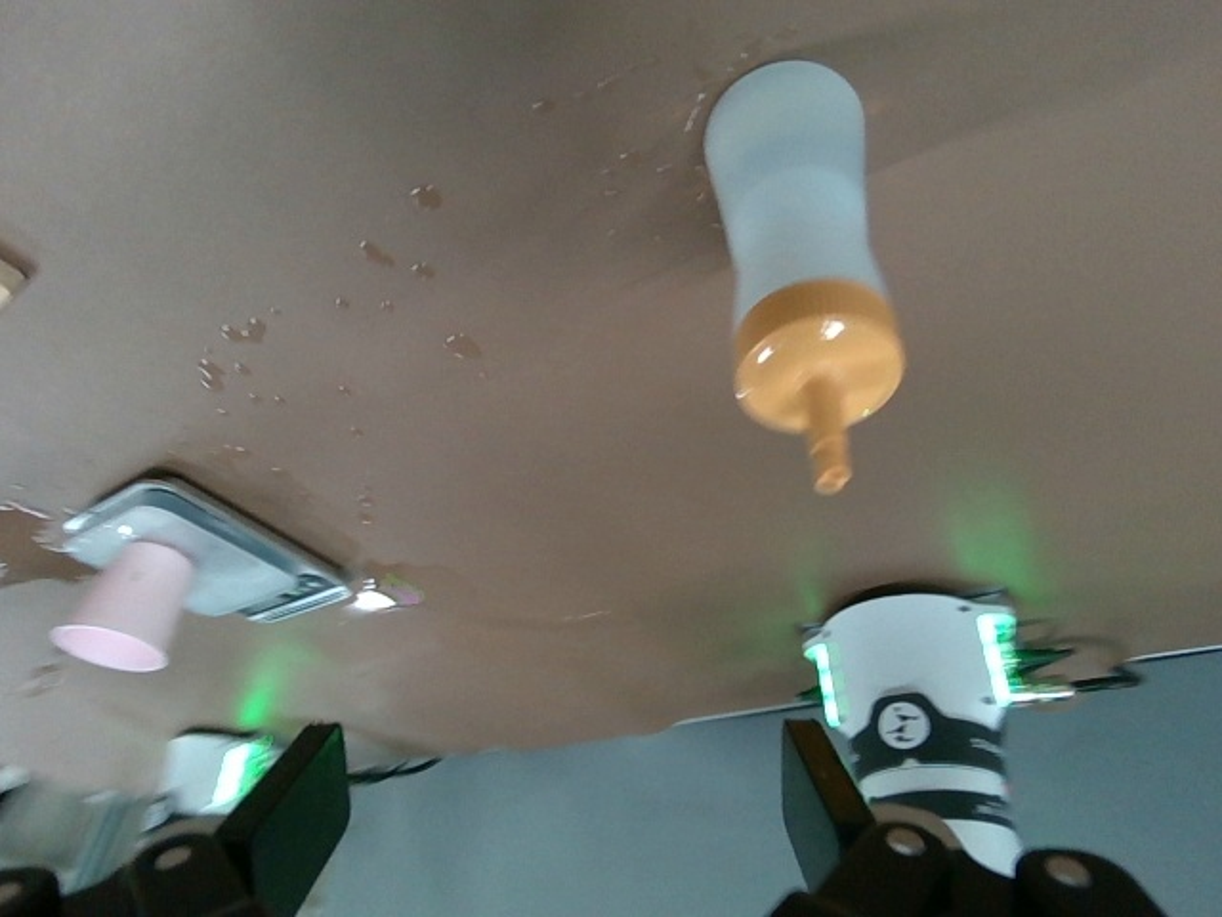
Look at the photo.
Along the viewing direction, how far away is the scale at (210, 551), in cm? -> 61.5 centimetres
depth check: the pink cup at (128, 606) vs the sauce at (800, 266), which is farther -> The pink cup
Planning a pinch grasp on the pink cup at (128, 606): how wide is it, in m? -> 0.073 metres
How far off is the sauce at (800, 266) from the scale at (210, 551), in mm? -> 562 millimetres
